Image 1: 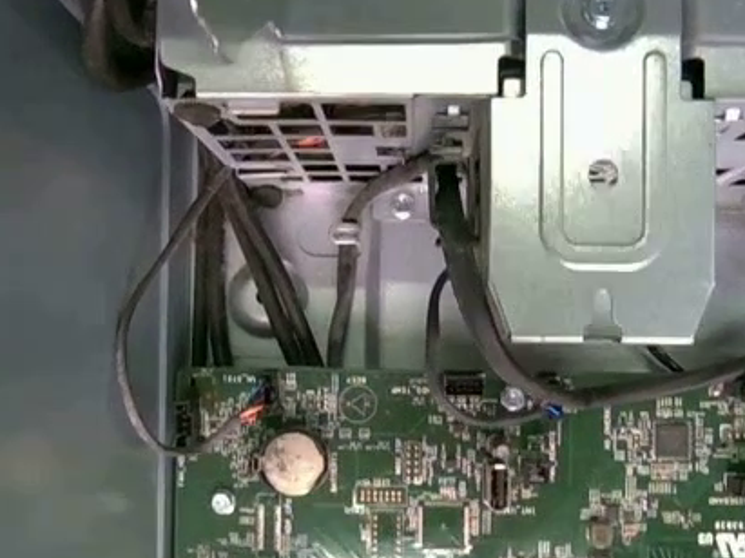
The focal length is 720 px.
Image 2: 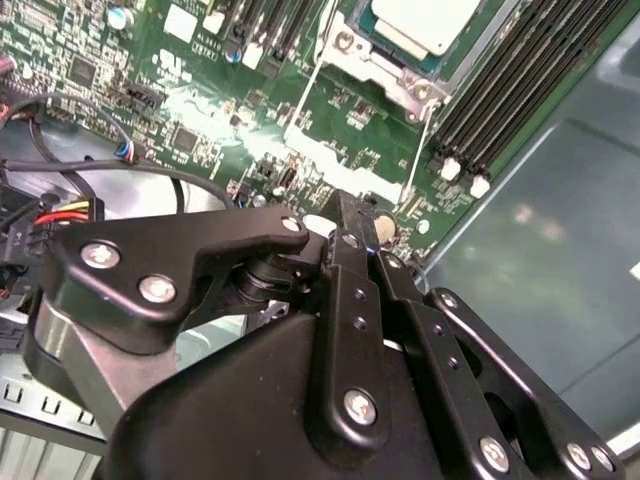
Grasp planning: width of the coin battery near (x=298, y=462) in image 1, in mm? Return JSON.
{"value_mm": 20}
